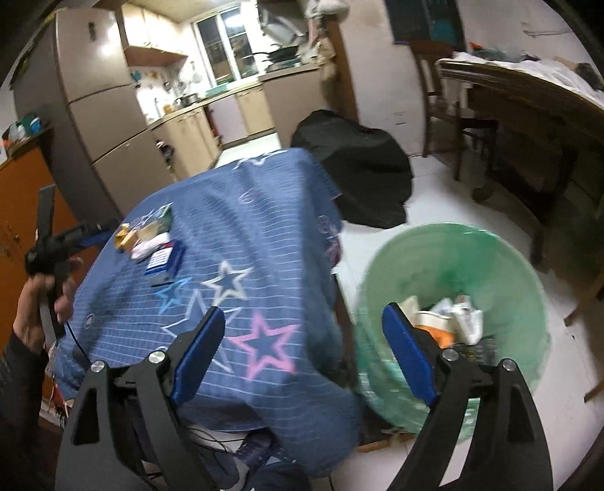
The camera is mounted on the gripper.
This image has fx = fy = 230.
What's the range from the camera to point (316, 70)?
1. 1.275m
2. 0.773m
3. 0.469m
1.
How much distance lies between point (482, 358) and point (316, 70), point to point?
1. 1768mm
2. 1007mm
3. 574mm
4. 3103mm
1.
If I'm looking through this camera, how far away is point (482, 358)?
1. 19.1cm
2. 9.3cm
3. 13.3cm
1.
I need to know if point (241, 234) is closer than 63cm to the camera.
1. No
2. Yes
2.
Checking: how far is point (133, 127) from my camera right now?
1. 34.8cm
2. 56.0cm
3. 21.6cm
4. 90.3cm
4.
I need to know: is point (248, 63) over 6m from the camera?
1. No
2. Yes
1.
